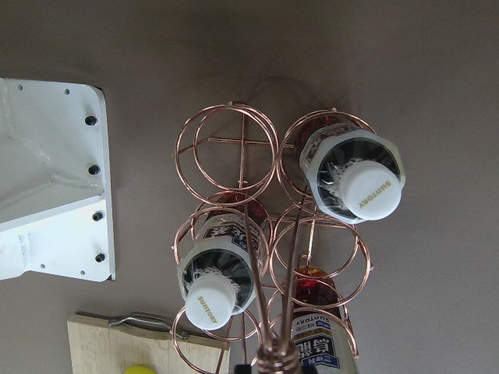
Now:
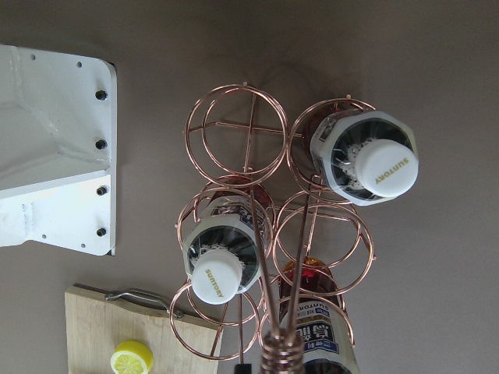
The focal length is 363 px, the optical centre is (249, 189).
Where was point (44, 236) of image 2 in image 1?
[42, 266]
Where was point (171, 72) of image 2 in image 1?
[159, 93]
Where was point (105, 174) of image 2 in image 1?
[100, 199]
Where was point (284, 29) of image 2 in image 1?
[269, 43]
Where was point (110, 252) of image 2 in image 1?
[110, 277]
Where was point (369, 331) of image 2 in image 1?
[378, 338]
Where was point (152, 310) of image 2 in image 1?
[157, 333]
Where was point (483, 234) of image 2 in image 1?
[484, 231]
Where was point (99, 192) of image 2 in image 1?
[95, 218]
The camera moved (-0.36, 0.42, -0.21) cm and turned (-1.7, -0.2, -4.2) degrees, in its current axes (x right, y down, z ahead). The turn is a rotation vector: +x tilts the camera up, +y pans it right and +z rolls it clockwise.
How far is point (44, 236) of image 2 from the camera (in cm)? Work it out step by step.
In image 1: (42, 266)
Lens distortion: small
Without the rotation = (42, 266) rotated by (1.7, 0.2, 4.2) degrees = (40, 240)
Parallax in x = 40 - 44 = -4 px, too small to triangulate
Estimated depth ≈ 49.0 cm
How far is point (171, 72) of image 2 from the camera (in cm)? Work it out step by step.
In image 1: (159, 93)
Lens distortion: small
Without the rotation = (159, 93) rotated by (1.7, 0.2, 4.2) degrees = (167, 75)
Parallax in x = 167 - 171 = -4 px, too small to triangulate
Estimated depth ≈ 40.3 cm
